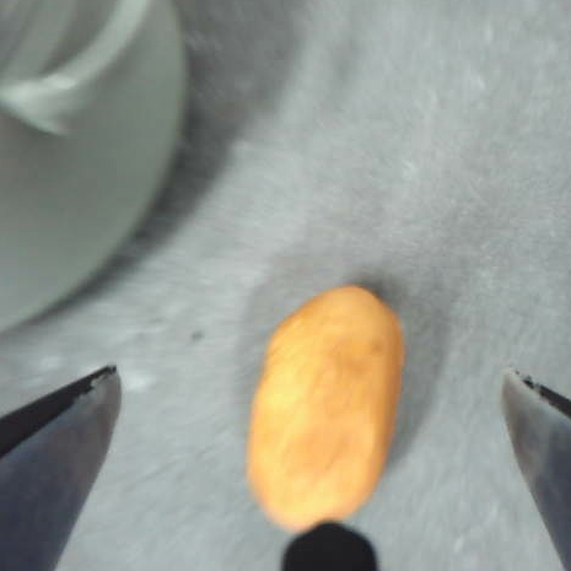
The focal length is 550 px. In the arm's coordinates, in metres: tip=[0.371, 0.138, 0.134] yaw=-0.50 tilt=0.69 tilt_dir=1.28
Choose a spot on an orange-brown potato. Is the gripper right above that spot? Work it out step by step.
Orange-brown potato: at (322, 418)
Spot straight below the gripper: (351, 401)
Offset right in the image: about -0.011 m
Offset up in the image: about -0.006 m
Image right, in the arm's axes = (cos(yaw), sin(yaw)) = (cos(-0.50), sin(-0.50)) = (0.878, -0.479)
Image up, in the arm's axes = (-sin(yaw), cos(yaw)) = (0.479, 0.878)
Move = offset right * image right + offset up * image up = -0.011 * (0.878, -0.479) + (-0.006) * (0.479, 0.878) = (-0.013, 0.000) m
Goal = tip + move = (0.371, 0.138) + (-0.013, 0.000) = (0.358, 0.138) m
Distance to move = sqrt((-0.013)^2 + 0.000^2) = 0.013 m
Lined up (within 0.02 m)? 0.013 < 0.02, so yes
